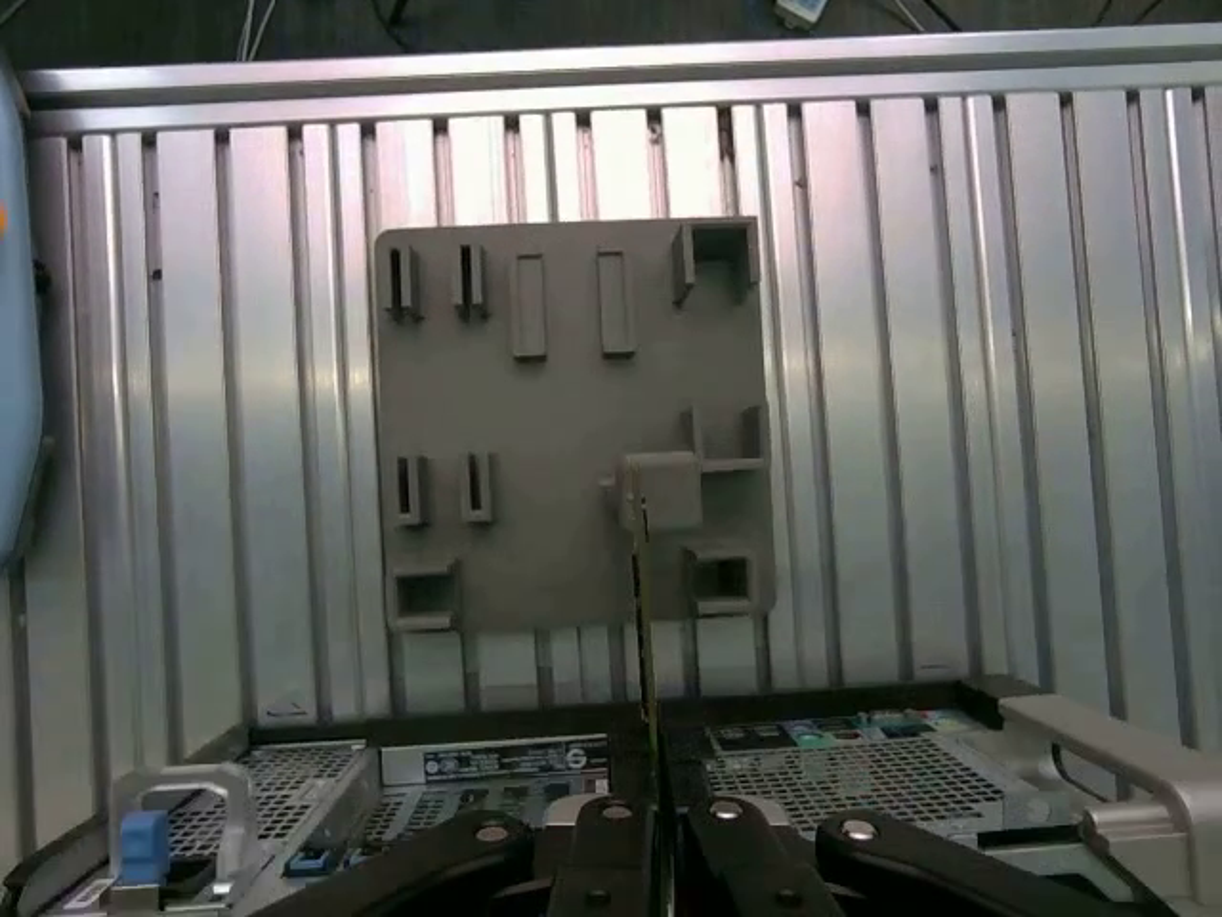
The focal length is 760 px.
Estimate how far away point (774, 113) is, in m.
0.42
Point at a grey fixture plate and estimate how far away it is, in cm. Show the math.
Pixel: (548, 354)
Edges: (564, 226), (581, 623)
Size in pixels = sqrt((581 - 564)^2 + (623 - 226)^2) = 397 px
Actual size: about 21.3 cm
Depth = focal length * actual size / size in pixels = 760 * 21.3 / 397 = 40.8 cm
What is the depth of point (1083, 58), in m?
0.43
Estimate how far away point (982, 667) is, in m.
0.41
